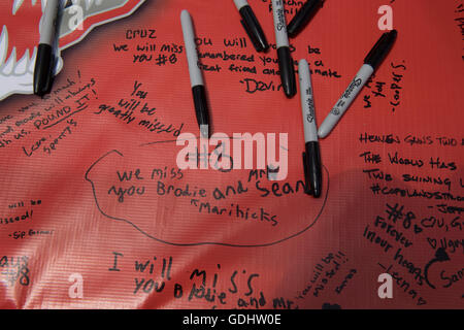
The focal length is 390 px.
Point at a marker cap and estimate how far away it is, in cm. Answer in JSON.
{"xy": [312, 169], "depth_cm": 39.1}
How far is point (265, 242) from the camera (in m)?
0.381
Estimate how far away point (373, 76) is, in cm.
43.4
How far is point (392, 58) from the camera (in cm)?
44.2
